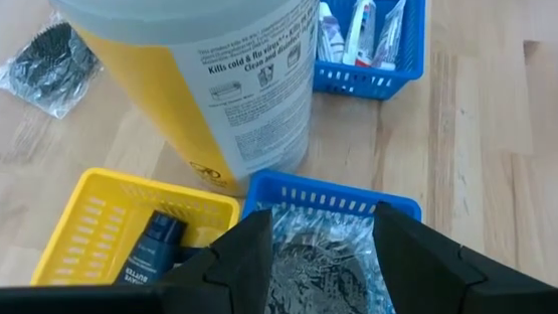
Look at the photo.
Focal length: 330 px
So which is further, the spot at pixel <101, 174> or the spot at pixel <12, 181>? Reply in plain English. I think the spot at pixel <12, 181>.
Depth to the dark bottle near <153, 247>, please. Round it. Reply in plain English. Roughly 23 centimetres.
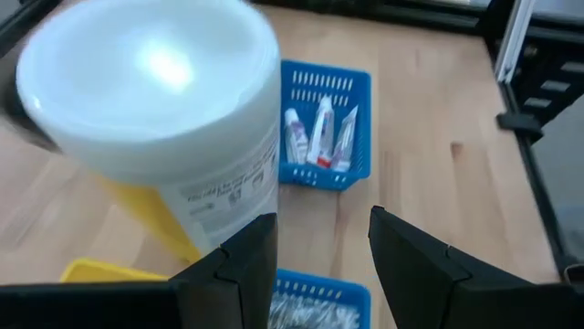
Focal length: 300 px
So which is further, the tall white canister near <147, 91> or the travel size toiletries near <318, 136>? Reply in plain English. I think the travel size toiletries.
Depth to the spot at pixel <33, 217>, please. Round it. Reply in plain English. Roughly 30 centimetres.
